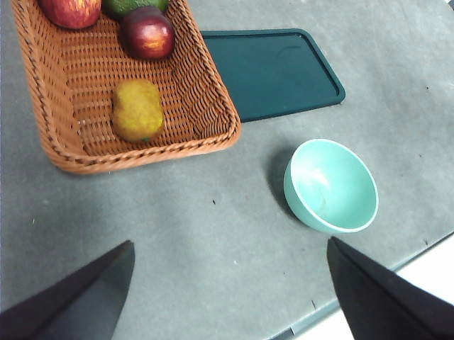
Question: Could you tell me how far to the left or right the tray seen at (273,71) is from the fingers (cm)?
Answer: 6.5 centimetres to the right

Question: Sideways, where's the dark red fruit compared to the fingertips (cm)?
Answer: 10.0 centimetres to the left

Question: For the fingers to point straight at the golden oval fruit, how much horizontal and vertical travel is needed (cm)?
Answer: 9.9 centimetres to the left, 1.3 centimetres up

Question: Which way, up or down in the wrist camera picture, should the jaws move so they point straight at the tray?
Answer: up

Question: Along the viewing direction, how far away is the dark red fruit (cm)?
Answer: 37.9 centimetres

Question: What forward distance along the approach axis separates the fingertips from the tray (cm)?
Answer: 43.6 centimetres

